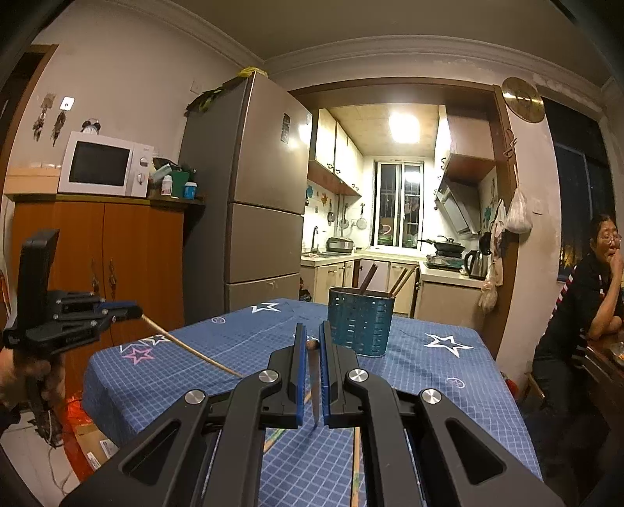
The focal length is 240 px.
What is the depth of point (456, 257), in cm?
187.7
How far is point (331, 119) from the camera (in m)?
2.19
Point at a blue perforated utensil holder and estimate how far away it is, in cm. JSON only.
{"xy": [358, 319], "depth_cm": 50.5}
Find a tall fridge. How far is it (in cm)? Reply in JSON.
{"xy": [248, 148], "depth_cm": 95.3}
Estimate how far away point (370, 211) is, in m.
3.49
